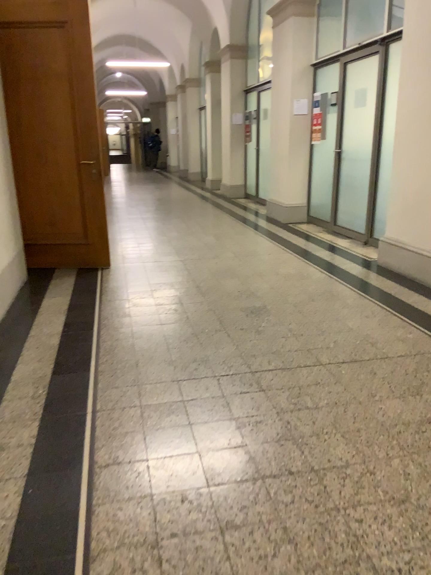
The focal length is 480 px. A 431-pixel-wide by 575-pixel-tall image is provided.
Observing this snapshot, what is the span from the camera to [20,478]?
5.75 ft

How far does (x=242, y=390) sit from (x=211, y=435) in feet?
1.34

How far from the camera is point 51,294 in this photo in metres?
3.86

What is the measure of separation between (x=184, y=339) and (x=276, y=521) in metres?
1.54

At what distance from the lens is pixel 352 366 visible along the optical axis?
261 cm

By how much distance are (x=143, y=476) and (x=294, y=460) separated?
573mm

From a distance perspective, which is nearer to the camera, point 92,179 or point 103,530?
point 103,530

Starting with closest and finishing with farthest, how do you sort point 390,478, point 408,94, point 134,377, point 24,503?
point 24,503 → point 390,478 → point 134,377 → point 408,94

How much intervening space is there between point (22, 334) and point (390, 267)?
123 inches

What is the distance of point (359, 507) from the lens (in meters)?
1.59

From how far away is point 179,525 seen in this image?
1.52 meters

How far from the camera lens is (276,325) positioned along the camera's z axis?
3174 millimetres

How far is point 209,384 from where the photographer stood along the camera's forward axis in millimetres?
2416

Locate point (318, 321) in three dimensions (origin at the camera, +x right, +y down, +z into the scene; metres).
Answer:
(0.71, 0.27, 3.26)

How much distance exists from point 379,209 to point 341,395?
272 cm

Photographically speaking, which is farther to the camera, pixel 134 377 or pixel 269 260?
pixel 269 260

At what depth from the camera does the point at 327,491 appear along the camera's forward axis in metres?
1.66

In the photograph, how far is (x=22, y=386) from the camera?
2.43m

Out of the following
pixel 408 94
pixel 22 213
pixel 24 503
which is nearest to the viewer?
pixel 24 503

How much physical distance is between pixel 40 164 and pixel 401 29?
3.39 metres

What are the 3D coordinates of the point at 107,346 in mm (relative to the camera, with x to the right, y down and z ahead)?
(-650, 394, 2896)

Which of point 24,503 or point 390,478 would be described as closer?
point 24,503

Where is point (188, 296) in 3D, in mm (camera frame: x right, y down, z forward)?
(-205, 121, 3758)
